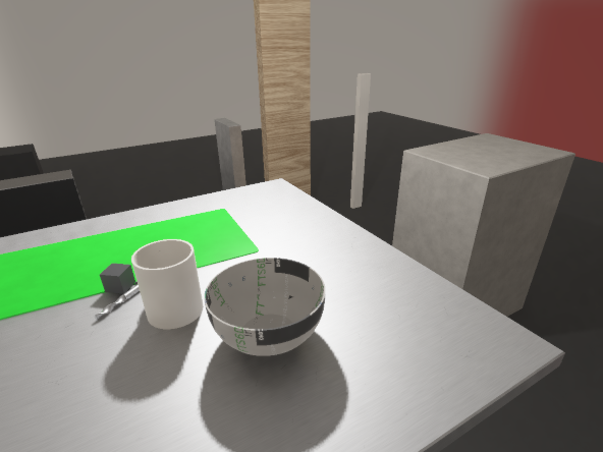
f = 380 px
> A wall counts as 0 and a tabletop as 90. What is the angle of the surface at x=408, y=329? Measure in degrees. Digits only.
90
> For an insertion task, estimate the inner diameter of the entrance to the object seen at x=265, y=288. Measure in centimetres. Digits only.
14.7
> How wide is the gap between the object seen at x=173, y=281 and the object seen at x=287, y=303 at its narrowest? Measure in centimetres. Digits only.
3.5
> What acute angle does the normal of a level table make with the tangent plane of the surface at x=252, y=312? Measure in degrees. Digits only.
53
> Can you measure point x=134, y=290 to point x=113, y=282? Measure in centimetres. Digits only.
3.4
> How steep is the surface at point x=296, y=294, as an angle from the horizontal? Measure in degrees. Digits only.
57
